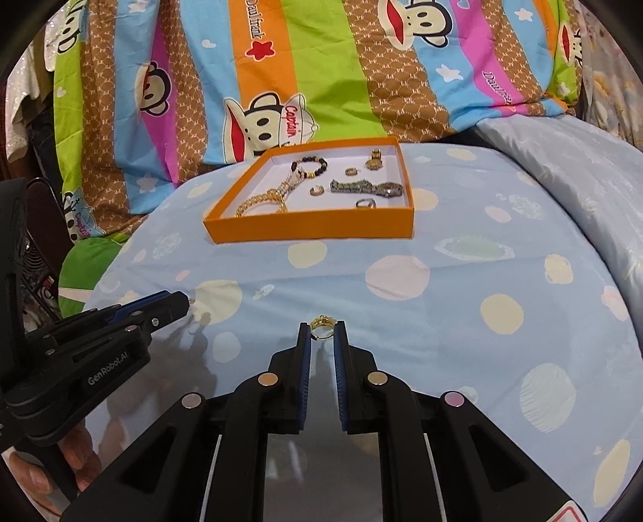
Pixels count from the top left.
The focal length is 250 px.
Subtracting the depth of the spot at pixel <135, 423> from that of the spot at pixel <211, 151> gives 369 millimetres.
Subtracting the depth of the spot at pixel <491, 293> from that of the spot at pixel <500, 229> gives 40 millimetres.
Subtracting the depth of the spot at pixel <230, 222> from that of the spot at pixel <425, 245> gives -33 millimetres.
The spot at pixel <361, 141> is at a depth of 338 millimetres.
